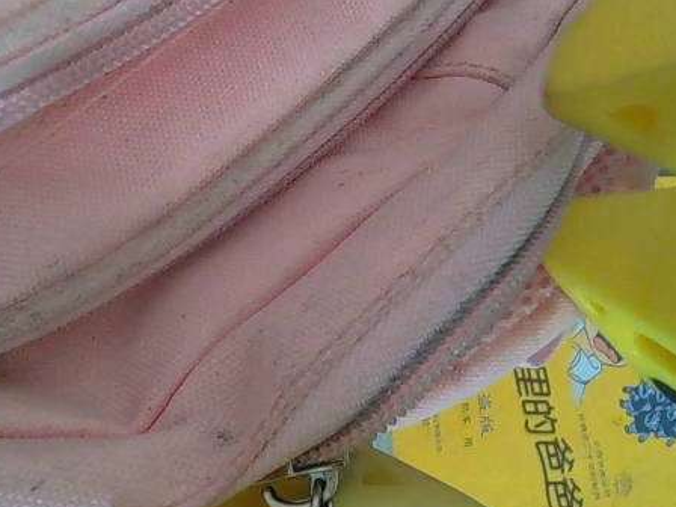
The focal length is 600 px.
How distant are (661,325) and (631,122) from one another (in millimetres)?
51

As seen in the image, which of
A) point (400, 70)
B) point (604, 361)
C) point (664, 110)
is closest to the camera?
point (664, 110)

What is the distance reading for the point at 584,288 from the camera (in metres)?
0.111

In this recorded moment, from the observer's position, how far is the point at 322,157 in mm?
88

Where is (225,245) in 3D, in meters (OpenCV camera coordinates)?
(-0.015, -0.001, 0.081)

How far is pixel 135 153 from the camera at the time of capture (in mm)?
75

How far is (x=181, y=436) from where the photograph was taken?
69mm

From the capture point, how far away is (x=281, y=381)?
0.070 meters

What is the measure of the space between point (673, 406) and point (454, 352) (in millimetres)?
230

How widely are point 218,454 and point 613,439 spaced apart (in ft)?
0.732

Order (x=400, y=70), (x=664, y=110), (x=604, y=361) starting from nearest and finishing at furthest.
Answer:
(x=664, y=110), (x=400, y=70), (x=604, y=361)

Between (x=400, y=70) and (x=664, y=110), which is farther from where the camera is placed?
(x=400, y=70)

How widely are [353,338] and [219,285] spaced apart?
0.020 metres

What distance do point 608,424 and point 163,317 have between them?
8.67 inches

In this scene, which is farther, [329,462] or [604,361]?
[604,361]

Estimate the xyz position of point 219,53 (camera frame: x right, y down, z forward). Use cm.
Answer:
(-1.5, -2.6, 7.7)

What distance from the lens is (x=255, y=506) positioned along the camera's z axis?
7.0 cm

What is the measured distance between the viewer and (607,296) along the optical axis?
0.109 m

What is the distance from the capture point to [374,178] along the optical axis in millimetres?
85

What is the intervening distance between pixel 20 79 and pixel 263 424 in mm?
48

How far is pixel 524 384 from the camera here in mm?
229

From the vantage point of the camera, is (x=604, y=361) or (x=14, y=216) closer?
(x=14, y=216)

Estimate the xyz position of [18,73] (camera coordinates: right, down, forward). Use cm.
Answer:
(-3.6, -2.0, 6.5)
